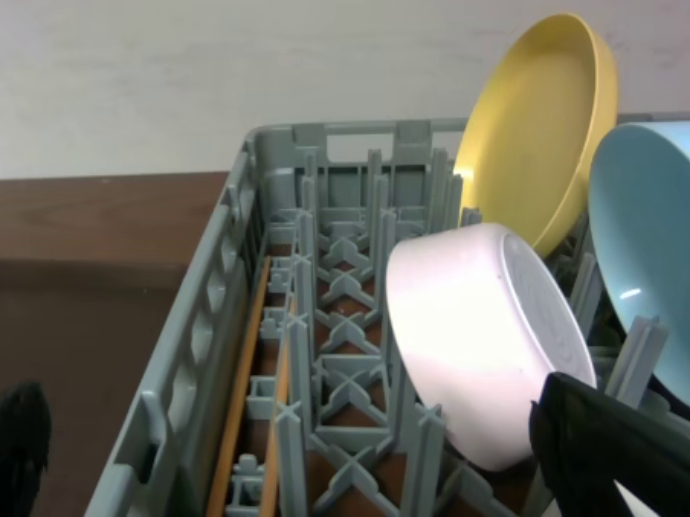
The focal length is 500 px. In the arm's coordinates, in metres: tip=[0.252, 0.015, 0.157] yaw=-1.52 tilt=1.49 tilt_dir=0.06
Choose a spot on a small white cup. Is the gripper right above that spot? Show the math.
Small white cup: at (486, 328)
Where the gripper would land: below the picture
Error right in the picture ≈ 0.077 m
Error up in the picture ≈ 0.091 m
Picture right, in the arm's axes = (cos(yaw), sin(yaw)) = (cos(-1.52), sin(-1.52)) = (0.051, -0.999)
Picture up, in the arm's axes = (-sin(yaw), cos(yaw)) = (0.999, 0.051)
Move = error right * picture right + error up * picture up = 0.077 * (0.051, -0.999) + 0.091 * (0.999, 0.051) = (0.095, -0.072) m
New position = tip + move = (0.252, 0.015) + (0.095, -0.072) = (0.347, -0.057) m
Distance to move = sqrt(0.095^2 + (-0.072)^2) = 0.119 m
Lined up (within 0.02 m)? 0.119 >= 0.02, so no
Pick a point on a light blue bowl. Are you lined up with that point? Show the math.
Light blue bowl: at (681, 179)
Where the gripper would land: below the picture
Error right in the picture ≈ 0.147 m
Error up in the picture ≈ 0.105 m
Picture right, in the arm's axes = (cos(yaw), sin(yaw)) = (cos(-1.52), sin(-1.52)) = (0.051, -0.999)
Picture up, in the arm's axes = (-sin(yaw), cos(yaw)) = (0.999, 0.051)
Move = error right * picture right + error up * picture up = 0.147 * (0.051, -0.999) + 0.105 * (0.999, 0.051) = (0.112, -0.141) m
New position = tip + move = (0.252, 0.015) + (0.112, -0.141) = (0.364, -0.126) m
Distance to move = sqrt(0.112^2 + (-0.141)^2) = 0.180 m
Lined up (within 0.02 m)? 0.180 >= 0.02, so no
